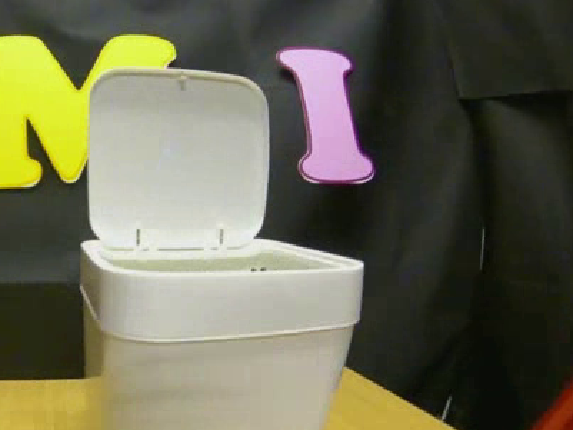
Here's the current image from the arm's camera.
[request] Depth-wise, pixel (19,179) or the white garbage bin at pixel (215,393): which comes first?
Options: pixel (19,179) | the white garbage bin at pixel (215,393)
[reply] the white garbage bin at pixel (215,393)
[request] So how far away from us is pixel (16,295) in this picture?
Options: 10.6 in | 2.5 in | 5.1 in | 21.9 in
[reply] 21.9 in
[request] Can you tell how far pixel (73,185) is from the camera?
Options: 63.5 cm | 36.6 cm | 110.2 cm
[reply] 63.5 cm
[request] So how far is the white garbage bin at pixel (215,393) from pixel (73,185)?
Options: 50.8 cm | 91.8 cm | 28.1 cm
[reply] 50.8 cm
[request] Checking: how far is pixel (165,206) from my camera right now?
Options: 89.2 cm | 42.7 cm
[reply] 42.7 cm
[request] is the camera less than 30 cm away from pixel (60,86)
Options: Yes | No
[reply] No
